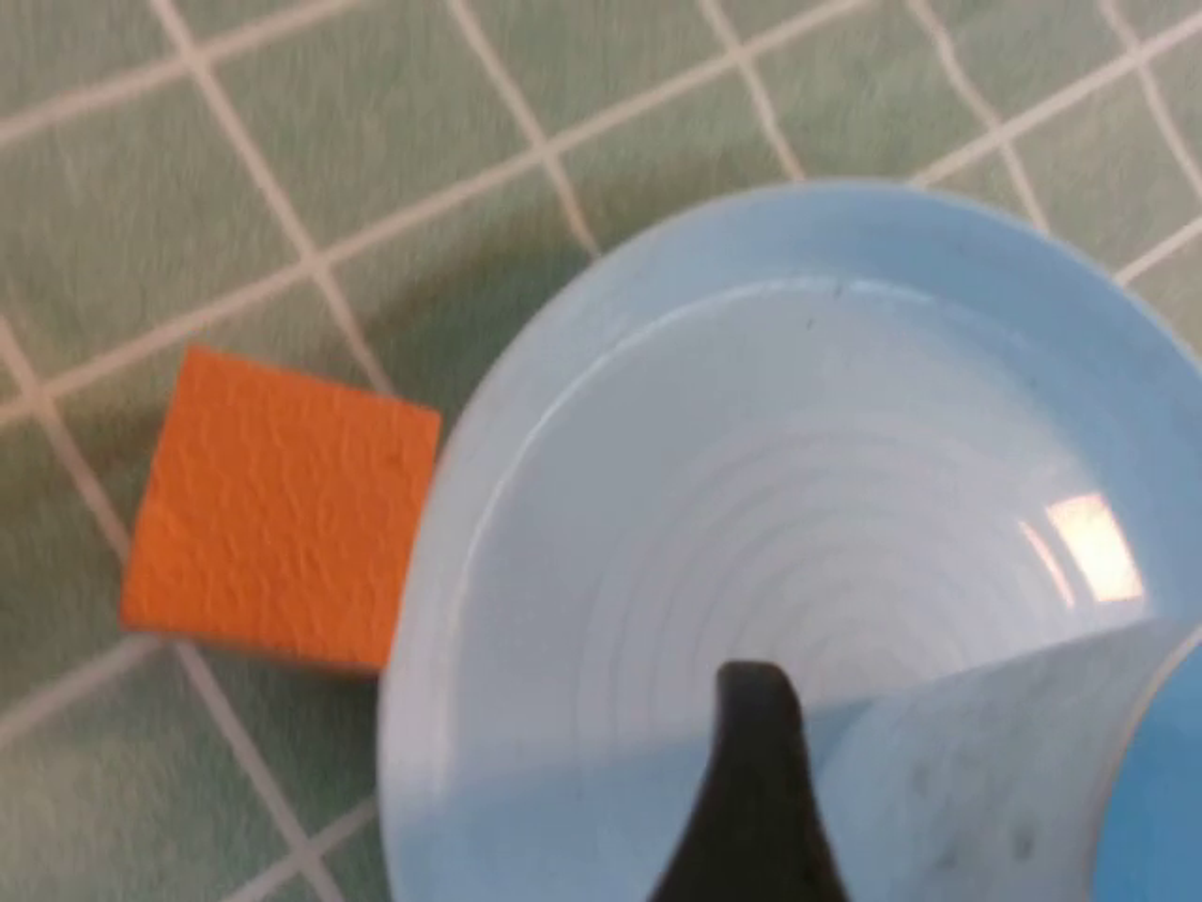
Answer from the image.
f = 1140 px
Prompt: teleop here, will the orange block fit between the pads at 8.5 cm open?
Response: Yes

Prompt: quick check: the orange block or the plate closer to cam?
Response: the orange block

Prompt: Estimate the distance that separates the orange block at pixel (282, 508) and the plate at pixel (566, 566). No need to be exact.
Response: They're about 6 cm apart.

